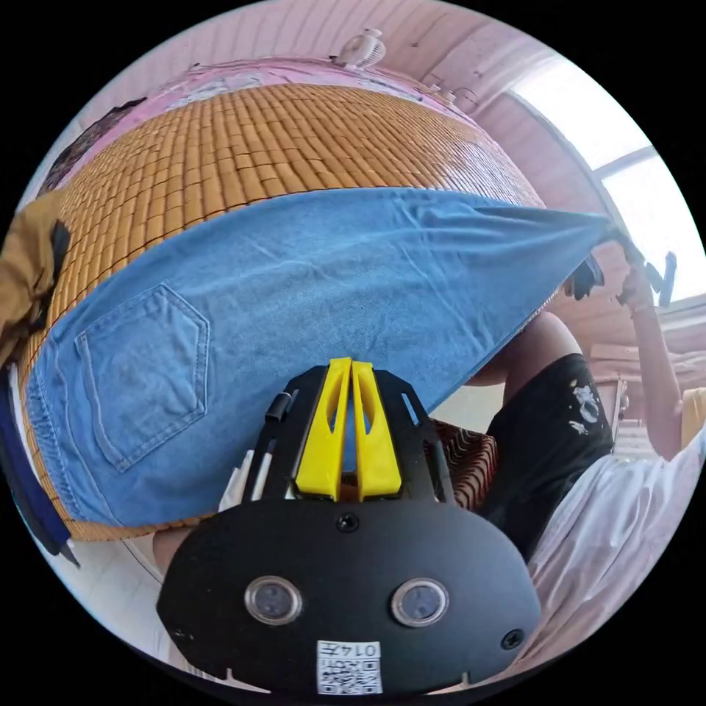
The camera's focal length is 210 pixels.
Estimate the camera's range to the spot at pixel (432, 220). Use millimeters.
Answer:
225 mm.
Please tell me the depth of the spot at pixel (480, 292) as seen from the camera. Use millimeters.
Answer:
232 mm.
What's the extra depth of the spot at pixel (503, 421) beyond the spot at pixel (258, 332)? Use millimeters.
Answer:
155 mm.
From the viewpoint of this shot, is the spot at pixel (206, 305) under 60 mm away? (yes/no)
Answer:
No.
